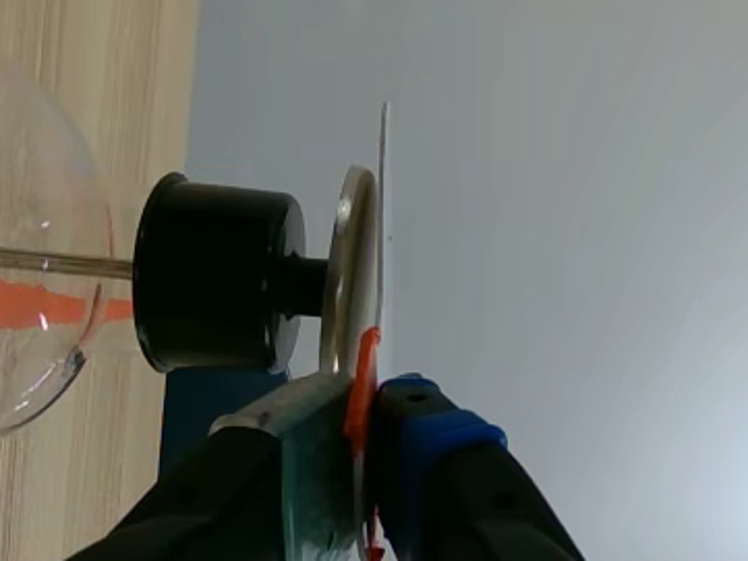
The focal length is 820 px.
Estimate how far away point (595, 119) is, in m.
1.124
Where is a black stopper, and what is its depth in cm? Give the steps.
Location: (222, 278)
Endpoints: (229, 189), (229, 367)
Size in the image = 367 - 189 = 178 px
Real size: about 3.4 cm
Depth = focal length * real size / size in the image = 820 * 3.4 / 178 = 15.7 cm
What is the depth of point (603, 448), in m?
1.767
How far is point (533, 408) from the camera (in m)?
1.659
